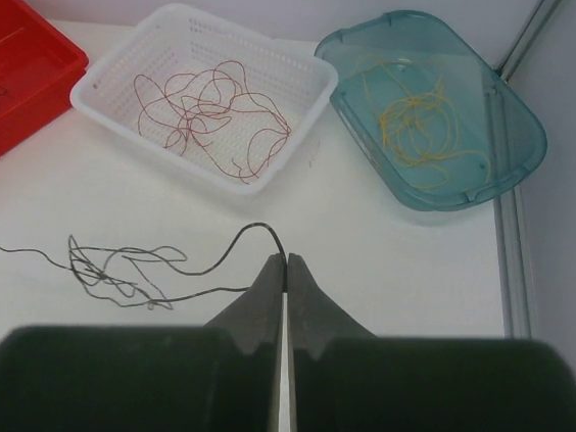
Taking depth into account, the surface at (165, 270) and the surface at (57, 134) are 34 cm apart.
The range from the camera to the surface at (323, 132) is 69 cm.
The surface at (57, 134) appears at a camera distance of 70 cm.
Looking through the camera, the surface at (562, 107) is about 59 cm away.
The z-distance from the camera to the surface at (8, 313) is 55 cm.
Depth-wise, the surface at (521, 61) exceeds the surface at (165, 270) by 16 cm.
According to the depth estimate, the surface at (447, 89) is 72 cm from the camera.
